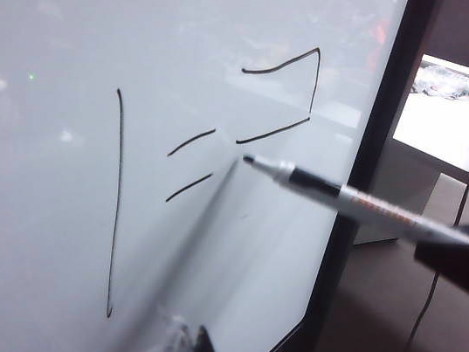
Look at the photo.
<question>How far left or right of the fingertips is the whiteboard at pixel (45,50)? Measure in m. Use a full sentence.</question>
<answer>I need to move sideways to line up with the whiteboard at pixel (45,50), and the move is 0.051m to the left.</answer>
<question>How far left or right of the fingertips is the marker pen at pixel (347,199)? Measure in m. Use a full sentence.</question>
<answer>I need to move sideways to line up with the marker pen at pixel (347,199), and the move is 0.072m to the right.</answer>
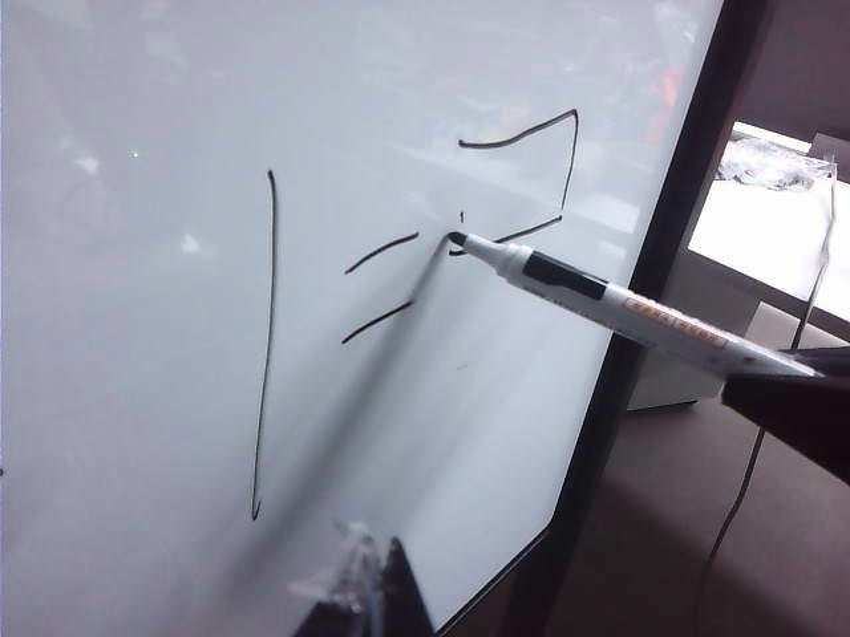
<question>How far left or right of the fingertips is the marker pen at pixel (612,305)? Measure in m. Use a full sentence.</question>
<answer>I need to move sideways to line up with the marker pen at pixel (612,305), and the move is 0.068m to the right.</answer>
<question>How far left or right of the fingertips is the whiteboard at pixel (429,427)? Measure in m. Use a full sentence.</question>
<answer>I need to move sideways to line up with the whiteboard at pixel (429,427), and the move is 0.005m to the right.</answer>
